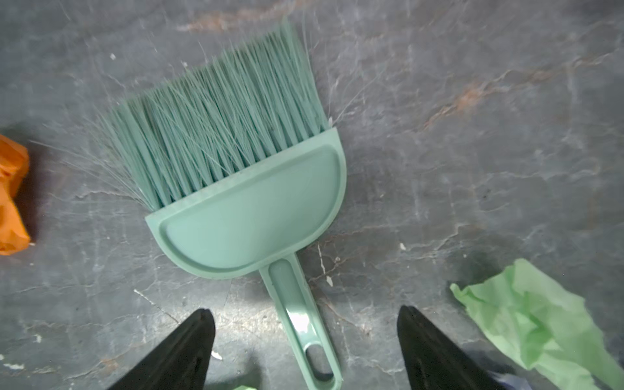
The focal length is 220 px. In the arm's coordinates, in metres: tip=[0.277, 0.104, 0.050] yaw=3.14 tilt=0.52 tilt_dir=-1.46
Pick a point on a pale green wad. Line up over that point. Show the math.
Pale green wad: at (533, 324)
Spot straight below the gripper: (306, 285)
Offset right in the picture: about 0.119 m
Offset up in the picture: about -0.013 m
Picture right, in the arm's axes = (cos(yaw), sin(yaw)) = (cos(3.14), sin(3.14)) = (-1.000, 0.002)
Picture up, in the arm's axes = (-sin(yaw), cos(yaw)) = (-0.002, -1.000)
Move = offset right * picture right + offset up * picture up = 0.119 * (-1.000, 0.002) + (-0.013) * (-0.002, -1.000) = (-0.119, 0.013) m
Target = tip + move = (0.277, 0.104) + (-0.119, 0.013) = (0.158, 0.117) m
Distance to move = sqrt((-0.119)^2 + 0.013^2) = 0.120 m
Already lined up (within 0.02 m)? 0.120 >= 0.02, so no
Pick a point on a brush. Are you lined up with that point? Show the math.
Brush: at (257, 216)
Spot straight below the gripper: (306, 285)
Offset right in the picture: about -0.030 m
Offset up in the picture: about 0.040 m
Picture right, in the arm's axes = (cos(yaw), sin(yaw)) = (cos(3.14), sin(3.14)) = (-1.000, 0.002)
Picture up, in the arm's axes = (-sin(yaw), cos(yaw)) = (-0.002, -1.000)
Move = offset right * picture right + offset up * picture up = -0.030 * (-1.000, 0.002) + 0.040 * (-0.002, -1.000) = (0.030, -0.040) m
Target = tip + move = (0.277, 0.104) + (0.030, -0.040) = (0.307, 0.064) m
Distance to move = sqrt(0.030^2 + (-0.040)^2) = 0.050 m
Lined up (within 0.02 m)? 0.050 >= 0.02, so no
